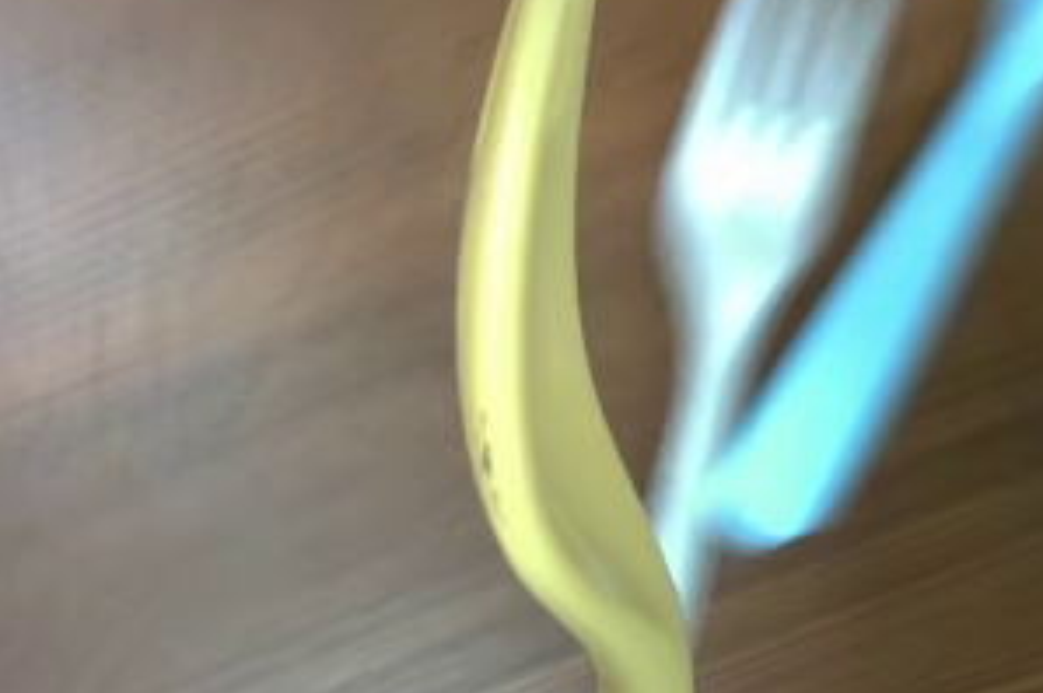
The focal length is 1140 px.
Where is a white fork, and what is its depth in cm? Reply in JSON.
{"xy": [810, 15], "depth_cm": 20.0}
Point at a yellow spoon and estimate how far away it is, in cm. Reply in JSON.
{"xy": [568, 519], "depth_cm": 8.7}
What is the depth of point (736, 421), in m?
0.22
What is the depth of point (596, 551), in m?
0.09
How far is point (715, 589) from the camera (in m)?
0.23
